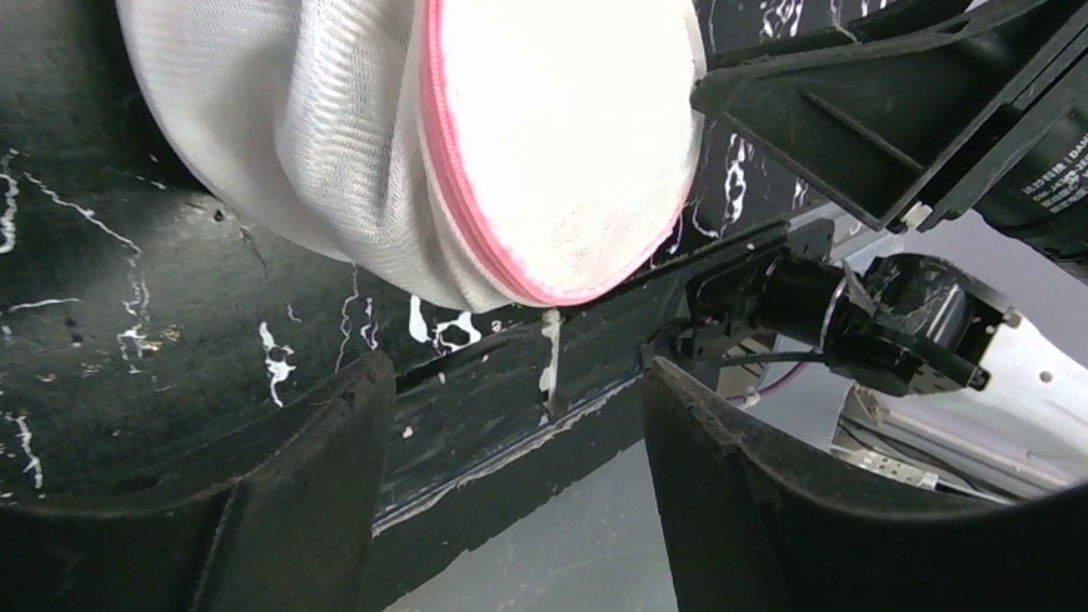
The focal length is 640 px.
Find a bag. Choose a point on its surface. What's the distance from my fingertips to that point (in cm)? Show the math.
Where the fingertips would meet: at (514, 370), depth ~ 14.9 cm
Bag: at (417, 86), depth ~ 14.4 cm
Forward = object depth - fingertip depth = 14.4 - 14.9 = -0.5 cm
Right of the fingertips ~ -2.2 cm
Down from the fingertips ~ -6.4 cm
Straight-line distance = sqrt(forward**2 + right**2 + down**2) = sqrt((-0.5)**2 + (-2.2)**2 + (-6.4)**2) = 6.8 cm
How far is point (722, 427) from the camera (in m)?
0.099
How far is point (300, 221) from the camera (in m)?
0.181
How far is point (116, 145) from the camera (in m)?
0.191
